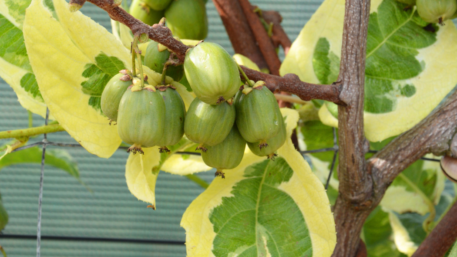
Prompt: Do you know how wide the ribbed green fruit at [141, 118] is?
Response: 25 millimetres

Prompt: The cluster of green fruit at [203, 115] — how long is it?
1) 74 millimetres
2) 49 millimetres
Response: 1

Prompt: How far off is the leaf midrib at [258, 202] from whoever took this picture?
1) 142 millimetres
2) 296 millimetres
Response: 2

